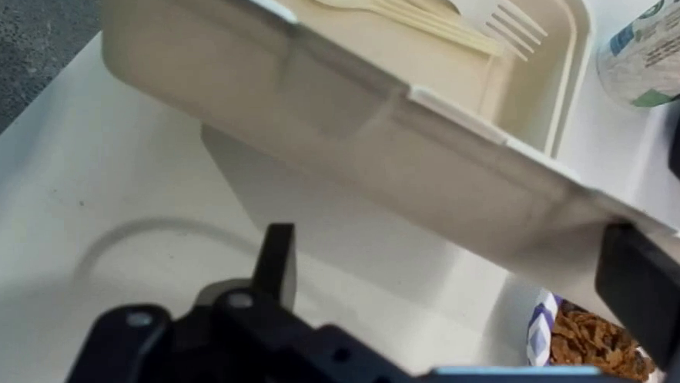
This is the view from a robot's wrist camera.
Operator: distance from camera to the spot at pixel (78, 180)?
A. 80 millimetres
B. 146 millimetres
C. 268 millimetres
D. 490 millimetres
Robot: C
Operator: Check whether the distance from the camera to the spot at pixel (318, 285) exceeds 130 millimetres.
A. No
B. Yes
Robot: B
Operator: Which has the larger depth value, the spot at pixel (665, 105) or the spot at pixel (54, 300)?
A. the spot at pixel (54, 300)
B. the spot at pixel (665, 105)
Robot: B
Operator: Compute the depth of the spot at pixel (95, 83) in camera coordinates.
A. 58 millimetres
B. 98 millimetres
C. 166 millimetres
D. 281 millimetres
Robot: D
Operator: I want to know how far the spot at pixel (645, 97) is from the camera.
A. 197 millimetres
B. 406 millimetres
Robot: B
Operator: Report the depth value at the spot at pixel (0, 193).
A. 254 millimetres
B. 74 millimetres
C. 138 millimetres
Robot: A
